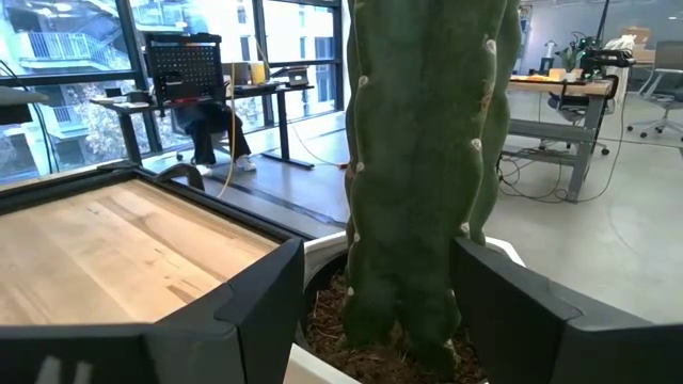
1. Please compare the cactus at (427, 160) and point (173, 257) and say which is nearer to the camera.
cactus at (427, 160)
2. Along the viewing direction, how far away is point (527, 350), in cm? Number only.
6.7
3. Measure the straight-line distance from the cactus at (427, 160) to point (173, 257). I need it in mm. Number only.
422
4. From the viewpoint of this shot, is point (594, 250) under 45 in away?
no
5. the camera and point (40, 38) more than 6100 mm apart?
no
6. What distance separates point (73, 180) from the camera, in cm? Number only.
67.3
